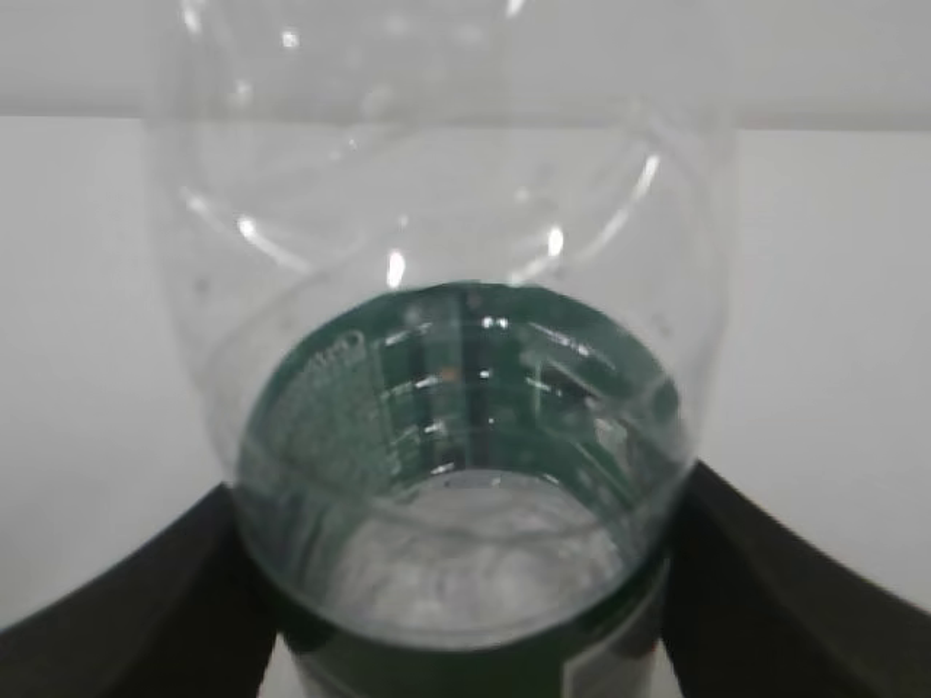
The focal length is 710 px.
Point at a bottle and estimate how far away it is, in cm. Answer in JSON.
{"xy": [538, 130], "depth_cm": 36.0}
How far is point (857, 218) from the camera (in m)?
0.27
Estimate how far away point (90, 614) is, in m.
0.07
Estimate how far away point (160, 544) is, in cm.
8.7
